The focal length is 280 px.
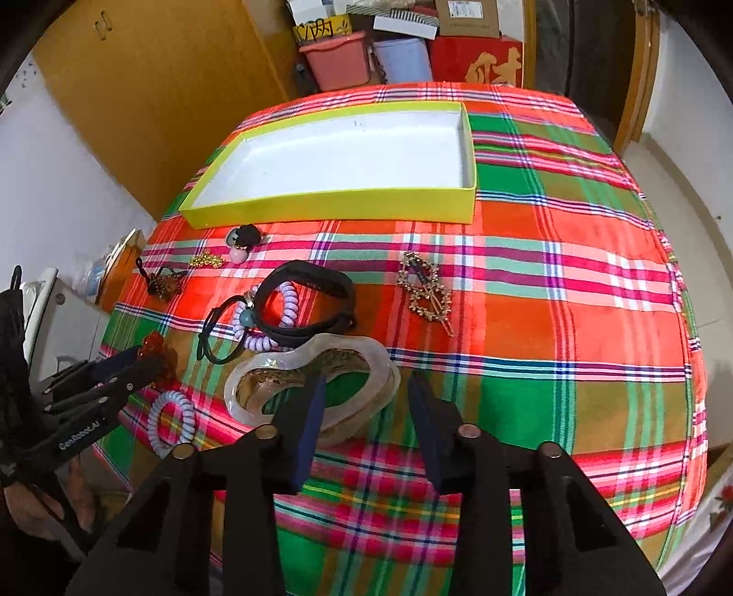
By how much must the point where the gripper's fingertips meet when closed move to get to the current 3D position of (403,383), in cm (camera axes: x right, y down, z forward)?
(1.9, 0.4, 1.8)

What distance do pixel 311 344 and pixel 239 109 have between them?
83.6 cm

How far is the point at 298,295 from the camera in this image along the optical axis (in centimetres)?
18.8

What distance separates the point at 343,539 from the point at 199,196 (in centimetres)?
33.4

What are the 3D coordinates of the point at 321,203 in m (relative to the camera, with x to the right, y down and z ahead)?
(-0.032, -0.077, 0.197)

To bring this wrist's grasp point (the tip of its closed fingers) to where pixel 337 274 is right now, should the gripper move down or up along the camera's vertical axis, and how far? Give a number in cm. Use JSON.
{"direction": "up", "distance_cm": 5.7}

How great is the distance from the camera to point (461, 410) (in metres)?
0.134

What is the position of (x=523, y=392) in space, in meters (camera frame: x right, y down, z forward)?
(0.085, 0.046, 0.129)

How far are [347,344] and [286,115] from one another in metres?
0.413

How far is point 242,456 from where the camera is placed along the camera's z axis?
0.215 feet

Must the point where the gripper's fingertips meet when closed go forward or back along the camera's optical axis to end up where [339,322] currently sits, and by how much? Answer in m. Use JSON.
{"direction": "forward", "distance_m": 0.028}

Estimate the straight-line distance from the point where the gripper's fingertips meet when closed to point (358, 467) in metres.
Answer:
0.048

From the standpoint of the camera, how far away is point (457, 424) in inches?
3.28

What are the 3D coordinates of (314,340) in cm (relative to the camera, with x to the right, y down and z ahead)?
(-2.3, 1.5, 13.0)

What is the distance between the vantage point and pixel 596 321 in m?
0.133

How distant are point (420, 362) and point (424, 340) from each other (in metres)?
0.013

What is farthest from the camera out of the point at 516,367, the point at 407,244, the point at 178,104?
the point at 178,104

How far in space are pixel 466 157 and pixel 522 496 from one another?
238mm

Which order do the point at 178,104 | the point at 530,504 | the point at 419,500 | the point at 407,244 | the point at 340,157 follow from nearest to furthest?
the point at 530,504 < the point at 419,500 < the point at 407,244 < the point at 340,157 < the point at 178,104

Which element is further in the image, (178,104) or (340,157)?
(178,104)

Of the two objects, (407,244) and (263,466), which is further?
(407,244)

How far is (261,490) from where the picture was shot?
5.5 cm

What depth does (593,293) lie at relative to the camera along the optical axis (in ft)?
0.462

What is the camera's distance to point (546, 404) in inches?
4.82

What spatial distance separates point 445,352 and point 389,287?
0.054m

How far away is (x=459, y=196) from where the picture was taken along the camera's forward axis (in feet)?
0.540

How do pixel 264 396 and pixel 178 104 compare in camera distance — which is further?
pixel 178 104
